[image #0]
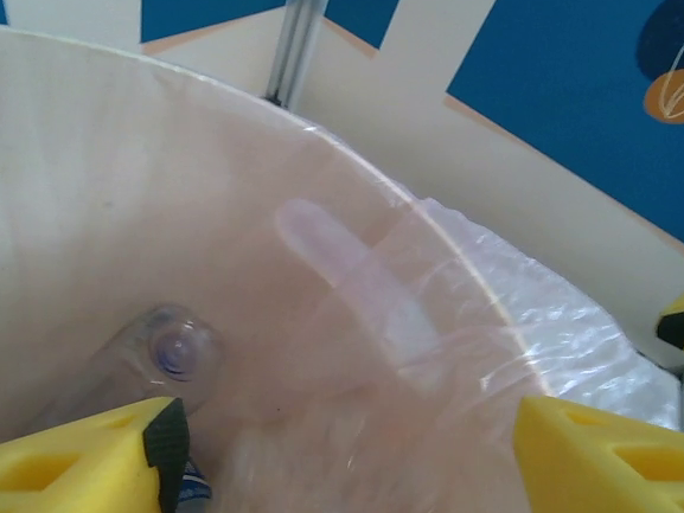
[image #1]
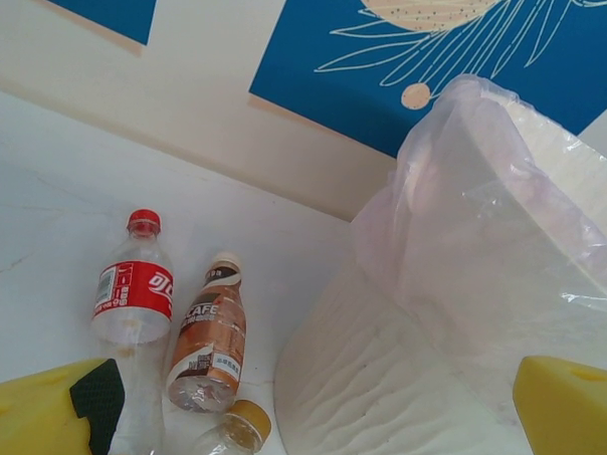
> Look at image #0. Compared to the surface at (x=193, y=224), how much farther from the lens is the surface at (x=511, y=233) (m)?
0.480 metres.
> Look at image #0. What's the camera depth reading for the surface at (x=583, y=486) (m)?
0.070 metres.
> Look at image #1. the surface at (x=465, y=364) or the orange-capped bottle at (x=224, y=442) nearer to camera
The surface at (x=465, y=364).
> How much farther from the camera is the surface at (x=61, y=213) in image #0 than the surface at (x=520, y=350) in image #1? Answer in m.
0.041 metres.
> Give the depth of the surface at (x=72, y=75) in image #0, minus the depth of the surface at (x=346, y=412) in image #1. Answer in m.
-0.101 metres.
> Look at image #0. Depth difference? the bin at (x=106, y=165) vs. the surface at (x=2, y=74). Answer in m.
0.033 metres.
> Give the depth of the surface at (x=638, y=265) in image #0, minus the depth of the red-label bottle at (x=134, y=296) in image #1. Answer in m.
0.297 metres.
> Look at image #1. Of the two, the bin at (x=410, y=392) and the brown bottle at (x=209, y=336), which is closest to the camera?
The bin.
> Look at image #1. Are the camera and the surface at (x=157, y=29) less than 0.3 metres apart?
No.
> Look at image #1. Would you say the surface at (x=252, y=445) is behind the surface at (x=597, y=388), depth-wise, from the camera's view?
Yes.
